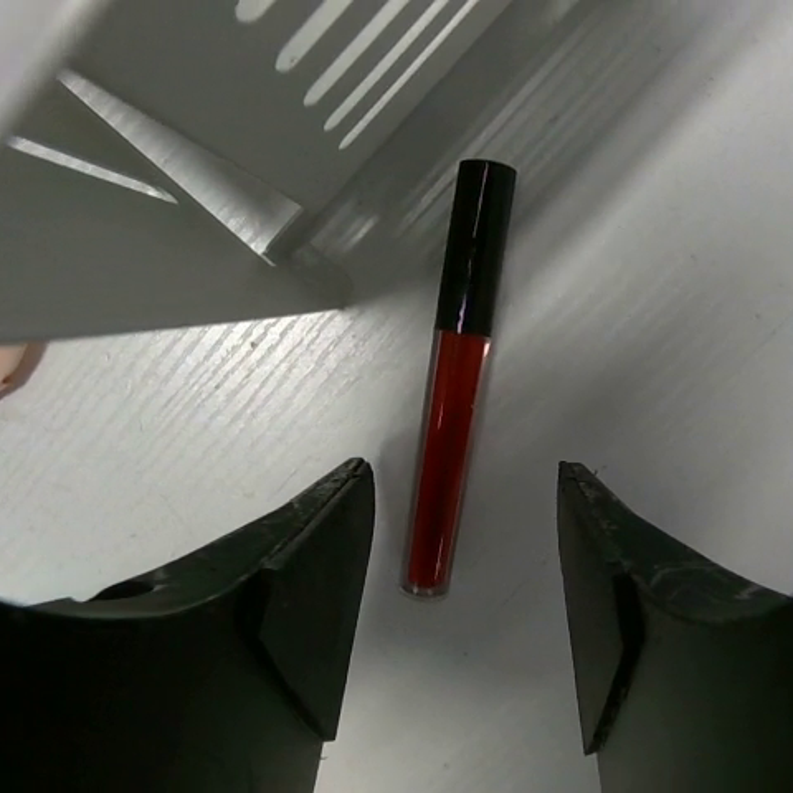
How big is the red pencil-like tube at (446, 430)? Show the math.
Physical size ≈ 10.3 cm
Edges: (421, 596), (488, 162)
Size in pixels = sqrt((488 - 421)^2 + (596 - 162)^2) = 439 px
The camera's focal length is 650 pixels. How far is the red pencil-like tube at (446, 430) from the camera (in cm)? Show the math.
Depth = focal length * physical size / size in pixels = 650 * 10.3 / 439 = 15.3 cm
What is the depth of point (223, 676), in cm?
6.7
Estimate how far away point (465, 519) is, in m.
0.167
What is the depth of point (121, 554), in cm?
16.5
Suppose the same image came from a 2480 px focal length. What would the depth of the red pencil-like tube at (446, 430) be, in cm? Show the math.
Depth = focal length * physical size / size in pixels = 2480 * 10.3 / 439 = 58.2 cm
